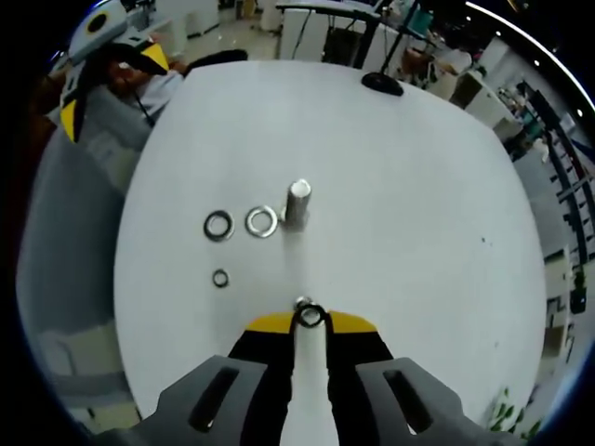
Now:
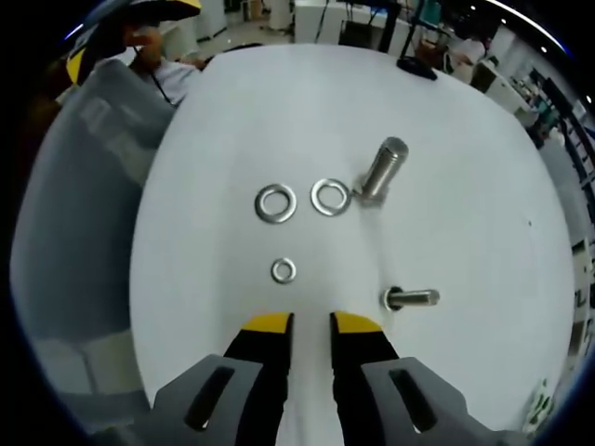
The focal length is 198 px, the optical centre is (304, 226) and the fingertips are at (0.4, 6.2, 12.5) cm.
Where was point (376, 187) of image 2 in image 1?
[293, 218]
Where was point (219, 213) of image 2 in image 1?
[178, 231]
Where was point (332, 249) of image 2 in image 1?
[259, 264]
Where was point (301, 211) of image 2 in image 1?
[238, 232]
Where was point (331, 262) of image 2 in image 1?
[258, 274]
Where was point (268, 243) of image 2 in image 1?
[211, 257]
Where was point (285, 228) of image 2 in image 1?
[225, 245]
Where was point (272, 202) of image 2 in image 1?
[217, 224]
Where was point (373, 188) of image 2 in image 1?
[291, 218]
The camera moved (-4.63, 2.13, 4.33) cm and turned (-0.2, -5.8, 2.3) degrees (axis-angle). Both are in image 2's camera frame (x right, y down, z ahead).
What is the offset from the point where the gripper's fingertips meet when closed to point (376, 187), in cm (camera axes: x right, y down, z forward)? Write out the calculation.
Same point in image 1: (293, 218)
Lens distortion: too large to triangulate
Estimated depth ≈ 14.5 cm
Right of the camera ≈ 5.7 cm
Down from the camera ≈ -3.1 cm
From the fingertips = (right, down, depth) − fingertips = (5.7, -3.1, 14.5) − (0.4, 6.2, 12.5) = (5.3, -9.3, 2.0) cm
Between the fingers? no
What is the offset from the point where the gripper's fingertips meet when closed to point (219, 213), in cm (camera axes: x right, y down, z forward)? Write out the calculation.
Same point in image 1: (178, 231)
Lens distortion: too large to triangulate
Estimated depth ≈ 16.1 cm
Right of the camera ≈ -7.4 cm
Down from the camera ≈ -1.2 cm
From the fingertips = (right, down, depth) − fingertips = (-7.4, -1.2, 16.1) − (0.4, 6.2, 12.5) = (-7.8, -7.4, 3.6) cm
Between the fingers? no
